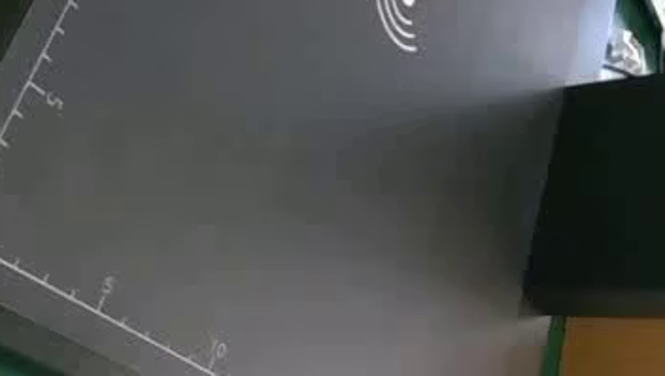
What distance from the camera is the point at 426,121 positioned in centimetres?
39.2

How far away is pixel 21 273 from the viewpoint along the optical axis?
0.225 m

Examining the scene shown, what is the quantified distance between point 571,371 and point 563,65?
0.214 meters

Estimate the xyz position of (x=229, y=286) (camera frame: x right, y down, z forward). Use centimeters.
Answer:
(-3.5, 3.5, 28.3)

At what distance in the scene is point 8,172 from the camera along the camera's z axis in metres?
0.226

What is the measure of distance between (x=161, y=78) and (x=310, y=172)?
7.6 cm

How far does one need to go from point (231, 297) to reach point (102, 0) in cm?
10.3

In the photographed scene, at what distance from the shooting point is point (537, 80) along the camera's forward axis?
1.616ft

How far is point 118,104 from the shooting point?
25.6 centimetres

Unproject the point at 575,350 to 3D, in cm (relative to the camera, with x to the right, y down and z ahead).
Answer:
(17.7, 11.8, 57.1)

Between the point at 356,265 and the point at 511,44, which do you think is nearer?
the point at 356,265

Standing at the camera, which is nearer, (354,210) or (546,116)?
(354,210)

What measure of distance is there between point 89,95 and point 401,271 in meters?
0.167

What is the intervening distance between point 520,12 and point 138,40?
27.8 cm

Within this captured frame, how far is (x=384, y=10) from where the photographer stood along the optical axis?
371 millimetres

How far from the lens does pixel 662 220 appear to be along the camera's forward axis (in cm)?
43.7

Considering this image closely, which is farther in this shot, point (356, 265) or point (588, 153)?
point (588, 153)

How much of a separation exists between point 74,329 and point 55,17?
8.9 centimetres

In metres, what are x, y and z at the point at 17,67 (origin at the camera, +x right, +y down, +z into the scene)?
(-0.085, -0.032, 0.232)

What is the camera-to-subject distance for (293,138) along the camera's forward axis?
0.317 meters

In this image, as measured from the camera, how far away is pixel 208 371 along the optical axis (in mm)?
273
